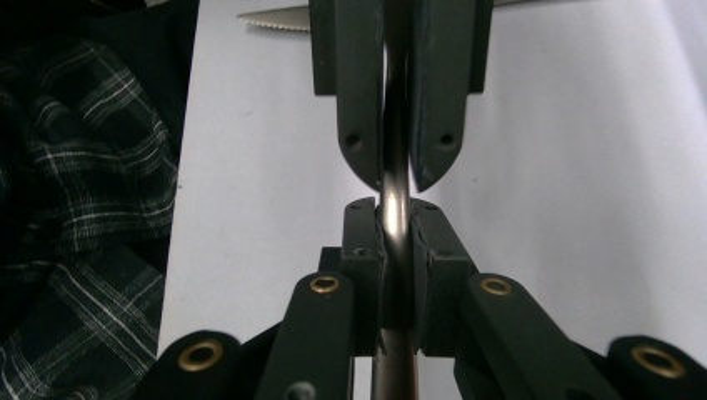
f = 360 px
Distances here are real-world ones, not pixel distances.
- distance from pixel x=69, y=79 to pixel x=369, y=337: 29.9 cm.
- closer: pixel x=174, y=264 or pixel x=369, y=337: Pixel x=369, y=337.
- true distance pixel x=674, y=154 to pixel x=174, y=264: 21.3 cm.
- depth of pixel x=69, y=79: 25.5 cm.
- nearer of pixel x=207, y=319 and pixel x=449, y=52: Pixel x=449, y=52.
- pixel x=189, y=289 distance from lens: 14.7 cm.
